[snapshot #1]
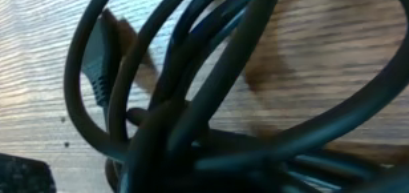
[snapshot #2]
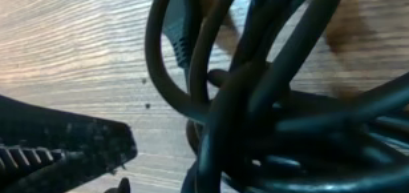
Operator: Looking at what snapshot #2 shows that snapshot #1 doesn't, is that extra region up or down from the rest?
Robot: down
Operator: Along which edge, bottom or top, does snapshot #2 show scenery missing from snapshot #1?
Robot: bottom
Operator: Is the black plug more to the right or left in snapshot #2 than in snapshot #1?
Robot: right
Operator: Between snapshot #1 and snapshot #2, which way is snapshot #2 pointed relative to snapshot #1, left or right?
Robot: left
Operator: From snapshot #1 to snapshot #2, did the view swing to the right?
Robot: no
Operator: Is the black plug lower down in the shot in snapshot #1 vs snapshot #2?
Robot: yes
